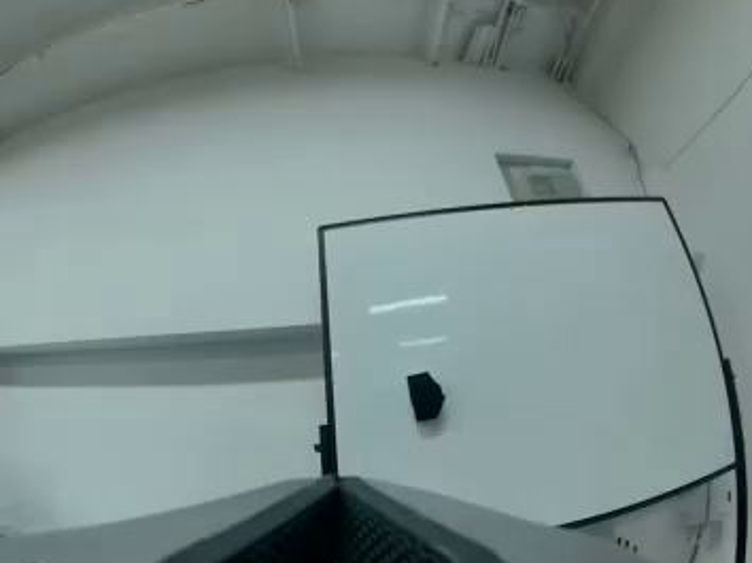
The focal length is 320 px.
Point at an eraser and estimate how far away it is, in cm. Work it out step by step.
Pixel: (428, 394)
Edges: (421, 372), (432, 422)
Size in pixels = √((432 − 421)² + (422 − 372)²) = 51 px
Actual size ≈ 12.0 cm
Depth = focal length × actual size / size in pixels = 320 × 12.0 / 51 = 75.3 cm
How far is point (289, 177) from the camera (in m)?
1.245
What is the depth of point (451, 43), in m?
1.552
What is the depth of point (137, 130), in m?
1.416
